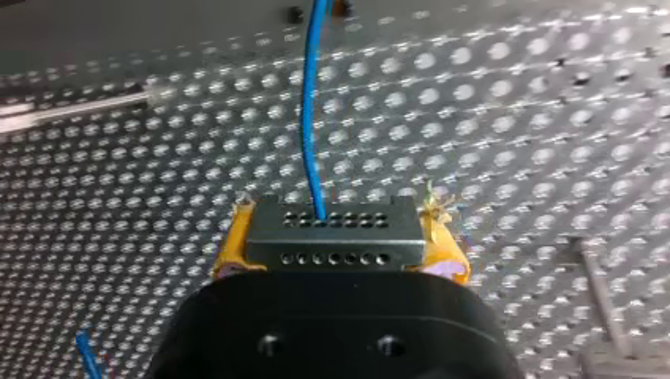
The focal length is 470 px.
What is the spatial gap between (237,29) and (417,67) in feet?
0.39

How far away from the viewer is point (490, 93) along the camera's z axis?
0.27 meters

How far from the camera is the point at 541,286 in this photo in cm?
29.5

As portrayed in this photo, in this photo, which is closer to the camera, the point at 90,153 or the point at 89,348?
the point at 90,153

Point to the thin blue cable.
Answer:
(308, 119)

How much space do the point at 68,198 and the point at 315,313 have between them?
39.5 cm

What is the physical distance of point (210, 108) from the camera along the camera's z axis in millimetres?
330

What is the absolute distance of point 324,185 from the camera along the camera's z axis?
0.32 metres

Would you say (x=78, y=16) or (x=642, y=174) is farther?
(x=78, y=16)

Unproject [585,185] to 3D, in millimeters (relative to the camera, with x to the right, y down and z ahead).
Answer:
(143, -5, 269)

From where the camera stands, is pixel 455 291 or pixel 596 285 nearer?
pixel 455 291

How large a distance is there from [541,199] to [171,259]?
28.3 cm

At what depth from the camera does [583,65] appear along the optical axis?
250mm

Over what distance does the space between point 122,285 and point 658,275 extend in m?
0.40

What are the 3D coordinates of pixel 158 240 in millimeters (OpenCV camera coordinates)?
(-143, 38, 388)

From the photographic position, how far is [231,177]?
1.128 ft

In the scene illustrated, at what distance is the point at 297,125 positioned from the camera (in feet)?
1.05

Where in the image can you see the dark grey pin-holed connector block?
[332,229]

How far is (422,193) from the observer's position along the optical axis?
301mm
